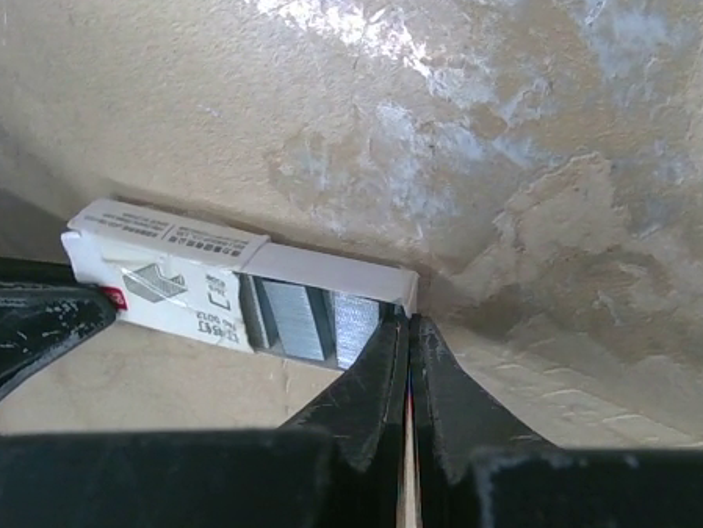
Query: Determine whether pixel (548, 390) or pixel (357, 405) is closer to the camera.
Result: Pixel (357, 405), by the look of it.
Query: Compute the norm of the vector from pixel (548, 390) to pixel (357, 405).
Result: It's about 0.086 m.
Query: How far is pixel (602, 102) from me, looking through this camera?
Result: About 0.118 m from the camera.
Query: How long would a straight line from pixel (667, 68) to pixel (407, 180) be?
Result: 0.060 m or so.
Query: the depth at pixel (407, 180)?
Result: I'd say 0.145 m.
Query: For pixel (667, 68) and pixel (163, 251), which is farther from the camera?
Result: The farther one is pixel (163, 251).
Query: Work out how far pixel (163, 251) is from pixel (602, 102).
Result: It's about 0.111 m.
